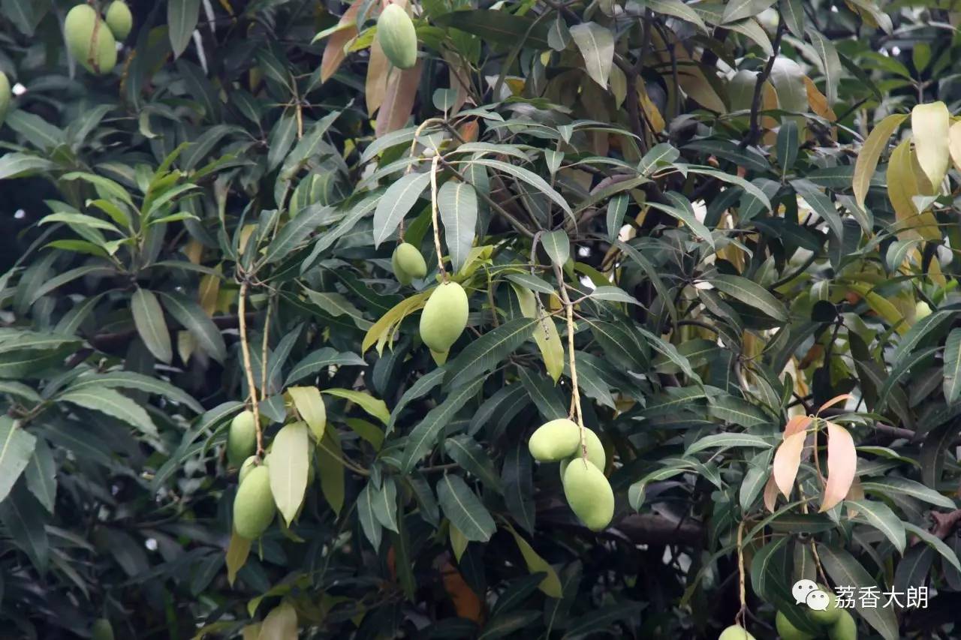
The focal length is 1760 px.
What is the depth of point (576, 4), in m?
2.942
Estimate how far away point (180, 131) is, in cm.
339.6
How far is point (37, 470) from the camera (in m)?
2.697
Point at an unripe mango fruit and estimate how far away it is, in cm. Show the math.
Pixel: (254, 505)
Edges: (248, 539), (261, 464)
Apparent span = √((261 − 248)² + (539 − 464)²) = 76 px
Physical span ≈ 10.8 cm
Distance from the camera = focal length × physical span ÷ apparent span = 1760 × 10.8 ÷ 76 = 250.1 cm
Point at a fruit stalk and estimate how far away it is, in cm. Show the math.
Pixel: (573, 360)
Edges: (555, 264), (584, 462)
Apparent span = √((584 − 555)² + (462 − 264)²) = 200 px
Physical span ≈ 26.9 cm
Distance from the camera = focal length × physical span ÷ apparent span = 1760 × 26.9 ÷ 200 = 236.7 cm
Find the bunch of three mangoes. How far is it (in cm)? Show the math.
Pixel: (576, 469)
Edges: (551, 420), (607, 524)
Apparent span = √((607 − 551)² + (524 − 420)²) = 118 px
Physical span ≈ 15.3 cm
Distance from the camera = focal length × physical span ÷ apparent span = 1760 × 15.3 ÷ 118 = 228.2 cm
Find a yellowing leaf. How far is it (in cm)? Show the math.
Pixel: (905, 195)
Edges: (895, 147), (919, 235)
Apparent span = √((919 − 895)² + (235 − 147)²) = 91 px
Physical span ≈ 14.1 cm
Distance from the camera = focal length × physical span ÷ apparent span = 1760 × 14.1 ÷ 91 = 272.7 cm
